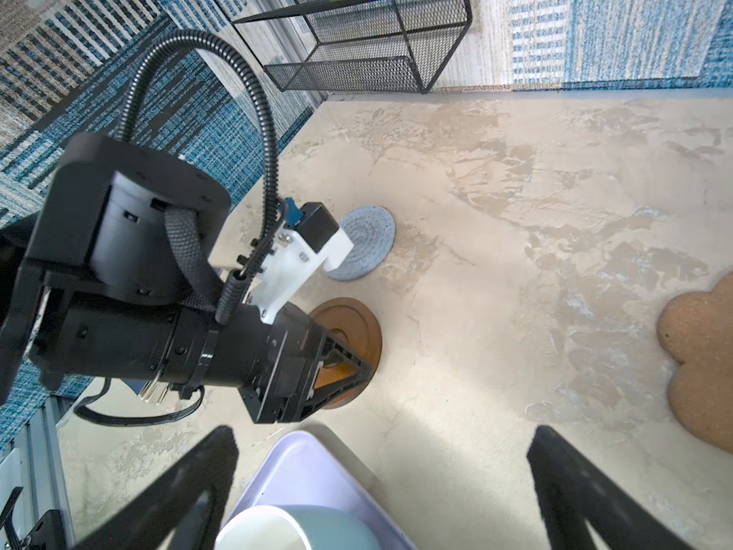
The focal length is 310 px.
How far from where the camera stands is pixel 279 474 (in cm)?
29.3

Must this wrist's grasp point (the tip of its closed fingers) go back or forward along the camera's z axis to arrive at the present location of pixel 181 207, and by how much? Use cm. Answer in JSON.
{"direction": "forward", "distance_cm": 5.4}

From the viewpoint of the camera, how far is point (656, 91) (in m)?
0.320

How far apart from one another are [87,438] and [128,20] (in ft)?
1.869

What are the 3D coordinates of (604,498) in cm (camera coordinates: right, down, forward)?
(5.1, 4.5, 6.4)

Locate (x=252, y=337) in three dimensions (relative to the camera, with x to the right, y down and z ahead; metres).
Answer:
(-0.078, 0.040, 0.219)

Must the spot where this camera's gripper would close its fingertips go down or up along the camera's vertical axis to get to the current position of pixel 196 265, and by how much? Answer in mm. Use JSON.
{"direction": "up", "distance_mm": 54}

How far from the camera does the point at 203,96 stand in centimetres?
57.1

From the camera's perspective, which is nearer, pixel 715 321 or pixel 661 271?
pixel 715 321

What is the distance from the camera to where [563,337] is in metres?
0.240

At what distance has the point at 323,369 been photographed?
0.265 m

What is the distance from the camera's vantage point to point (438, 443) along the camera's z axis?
24.7 cm

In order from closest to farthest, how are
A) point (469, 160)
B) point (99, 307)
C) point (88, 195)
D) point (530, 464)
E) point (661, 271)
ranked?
point (530, 464), point (88, 195), point (99, 307), point (661, 271), point (469, 160)

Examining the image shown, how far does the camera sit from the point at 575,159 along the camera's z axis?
0.314 metres

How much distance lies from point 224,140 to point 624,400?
696 mm

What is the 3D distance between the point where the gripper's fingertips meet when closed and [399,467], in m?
0.186

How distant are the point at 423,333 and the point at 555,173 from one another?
0.213m

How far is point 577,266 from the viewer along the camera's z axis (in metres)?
0.261

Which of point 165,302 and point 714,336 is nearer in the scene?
point 165,302

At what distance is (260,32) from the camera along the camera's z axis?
601 mm

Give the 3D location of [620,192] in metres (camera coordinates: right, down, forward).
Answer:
(0.237, -0.072, 0.275)

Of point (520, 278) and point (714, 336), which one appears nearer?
point (714, 336)

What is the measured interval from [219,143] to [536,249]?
59.4 cm

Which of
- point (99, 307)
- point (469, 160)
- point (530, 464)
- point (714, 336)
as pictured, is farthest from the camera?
point (469, 160)

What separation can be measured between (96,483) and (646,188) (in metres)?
0.677

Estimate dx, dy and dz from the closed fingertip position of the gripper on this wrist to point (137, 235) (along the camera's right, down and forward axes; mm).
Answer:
(-110, -66, 54)

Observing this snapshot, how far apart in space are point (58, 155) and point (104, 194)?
48.8 cm
